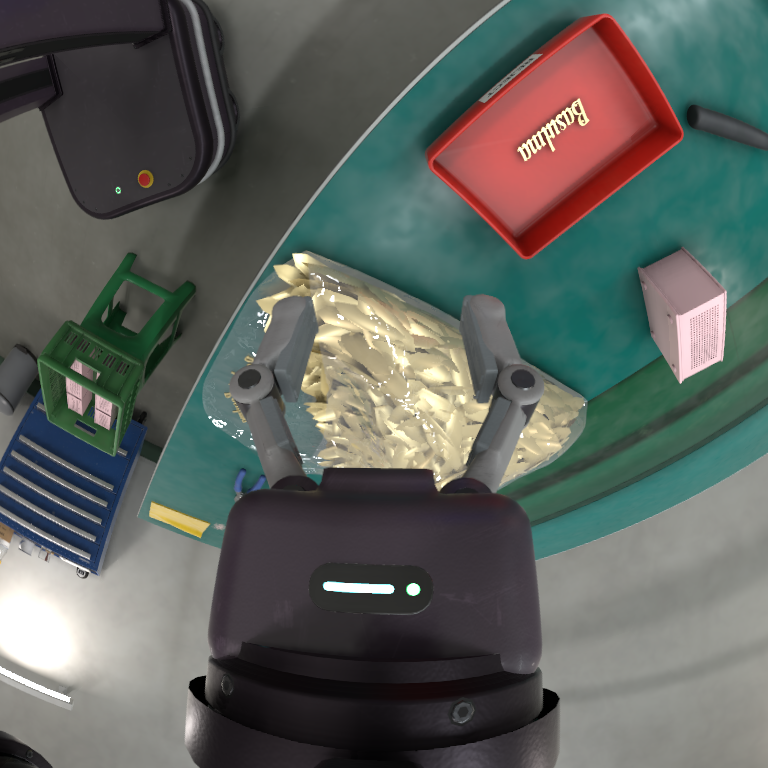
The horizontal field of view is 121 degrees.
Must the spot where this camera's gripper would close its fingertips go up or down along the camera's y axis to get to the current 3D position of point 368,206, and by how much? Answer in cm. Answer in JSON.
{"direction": "up", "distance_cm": 13.4}

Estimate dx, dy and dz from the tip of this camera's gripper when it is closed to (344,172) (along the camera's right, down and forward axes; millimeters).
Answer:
(-34, -156, 148)

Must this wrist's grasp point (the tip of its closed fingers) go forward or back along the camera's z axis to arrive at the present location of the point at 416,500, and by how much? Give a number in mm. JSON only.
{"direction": "back", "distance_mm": 58}

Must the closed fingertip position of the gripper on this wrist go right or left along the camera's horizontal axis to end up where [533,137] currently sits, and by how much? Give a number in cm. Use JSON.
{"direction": "right", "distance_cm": 11.7}

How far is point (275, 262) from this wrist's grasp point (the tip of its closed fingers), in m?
0.259

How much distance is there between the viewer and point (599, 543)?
6.028 ft

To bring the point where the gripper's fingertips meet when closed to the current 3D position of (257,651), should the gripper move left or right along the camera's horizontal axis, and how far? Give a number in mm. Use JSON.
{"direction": "left", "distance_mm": 19}

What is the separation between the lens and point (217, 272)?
1168mm

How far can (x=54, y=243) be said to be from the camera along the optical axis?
993 millimetres

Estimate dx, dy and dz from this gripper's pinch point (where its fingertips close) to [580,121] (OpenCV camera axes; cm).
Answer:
(15.5, -19.0, 9.0)

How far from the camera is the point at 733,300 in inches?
12.52

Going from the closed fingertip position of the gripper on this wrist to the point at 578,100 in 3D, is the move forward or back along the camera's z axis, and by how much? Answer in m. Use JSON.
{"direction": "forward", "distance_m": 0.077}

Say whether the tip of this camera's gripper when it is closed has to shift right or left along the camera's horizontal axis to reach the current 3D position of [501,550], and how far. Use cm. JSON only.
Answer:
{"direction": "right", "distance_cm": 1.8}

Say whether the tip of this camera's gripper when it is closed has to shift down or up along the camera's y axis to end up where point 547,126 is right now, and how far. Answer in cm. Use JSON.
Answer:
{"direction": "up", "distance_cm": 18.3}

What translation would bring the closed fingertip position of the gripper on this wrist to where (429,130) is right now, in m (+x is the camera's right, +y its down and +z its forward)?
(0.034, -0.179, 0.119)

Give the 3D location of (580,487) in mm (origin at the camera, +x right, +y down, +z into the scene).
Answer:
(433, 228, 703)

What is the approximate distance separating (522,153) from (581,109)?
0.217 ft

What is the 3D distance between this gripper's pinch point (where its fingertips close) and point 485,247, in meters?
0.243
